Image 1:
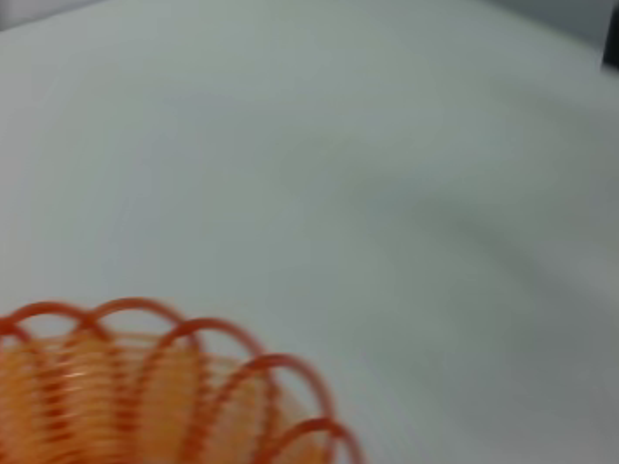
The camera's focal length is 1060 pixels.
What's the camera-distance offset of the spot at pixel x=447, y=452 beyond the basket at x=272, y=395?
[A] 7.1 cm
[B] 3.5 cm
[A]

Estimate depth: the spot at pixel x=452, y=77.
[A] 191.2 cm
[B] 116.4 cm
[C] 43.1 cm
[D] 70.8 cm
[D]

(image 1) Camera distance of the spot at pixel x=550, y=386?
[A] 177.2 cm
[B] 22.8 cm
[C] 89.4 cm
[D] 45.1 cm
[D]

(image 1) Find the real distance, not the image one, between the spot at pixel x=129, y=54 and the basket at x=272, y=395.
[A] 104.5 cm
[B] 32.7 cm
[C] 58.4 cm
[B]

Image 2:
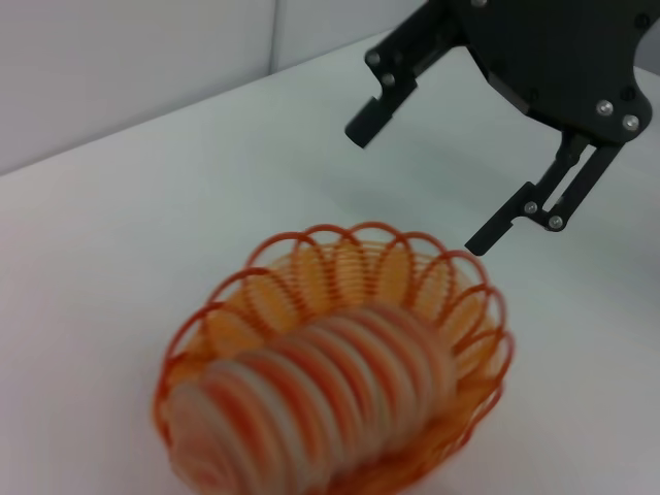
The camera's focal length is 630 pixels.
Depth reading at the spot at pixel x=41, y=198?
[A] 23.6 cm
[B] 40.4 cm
[B]

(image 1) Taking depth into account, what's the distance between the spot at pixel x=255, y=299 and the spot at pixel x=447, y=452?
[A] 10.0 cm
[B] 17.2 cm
[A]

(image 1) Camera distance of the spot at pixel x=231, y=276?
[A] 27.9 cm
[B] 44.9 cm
[B]

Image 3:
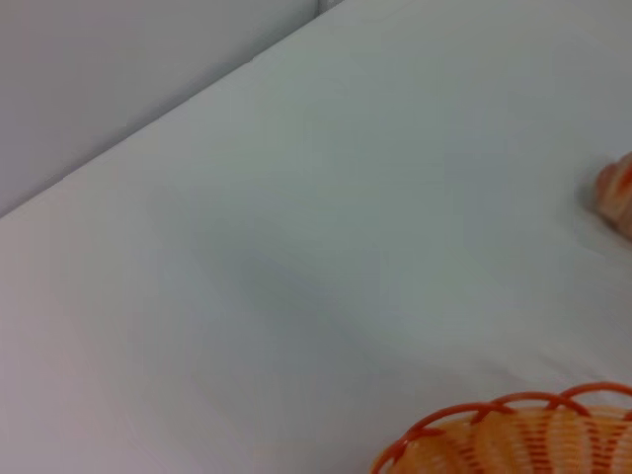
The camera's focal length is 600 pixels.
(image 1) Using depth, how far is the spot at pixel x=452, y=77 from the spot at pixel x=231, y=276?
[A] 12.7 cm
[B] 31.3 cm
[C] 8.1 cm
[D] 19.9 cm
[B]

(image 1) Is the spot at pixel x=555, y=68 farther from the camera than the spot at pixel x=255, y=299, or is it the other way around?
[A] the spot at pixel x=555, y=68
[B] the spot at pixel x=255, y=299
[A]

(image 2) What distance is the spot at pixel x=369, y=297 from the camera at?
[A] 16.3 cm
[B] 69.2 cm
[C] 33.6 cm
[C]

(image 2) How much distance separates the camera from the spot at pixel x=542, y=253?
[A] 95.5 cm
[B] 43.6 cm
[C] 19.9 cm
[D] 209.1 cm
[B]

